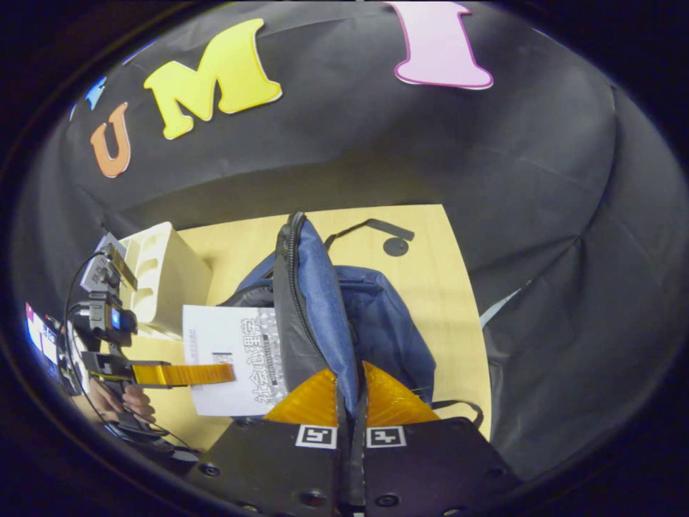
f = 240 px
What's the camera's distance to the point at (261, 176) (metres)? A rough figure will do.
It's roughly 0.51 m from the lens.

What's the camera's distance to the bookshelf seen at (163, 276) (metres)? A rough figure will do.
It's roughly 0.37 m from the lens.

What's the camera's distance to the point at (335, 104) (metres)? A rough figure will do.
It's roughly 0.36 m from the lens.

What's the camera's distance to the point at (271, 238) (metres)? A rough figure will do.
It's roughly 0.61 m from the lens.

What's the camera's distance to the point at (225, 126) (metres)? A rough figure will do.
It's roughly 0.40 m from the lens.

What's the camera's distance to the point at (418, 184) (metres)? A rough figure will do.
It's roughly 0.54 m from the lens.

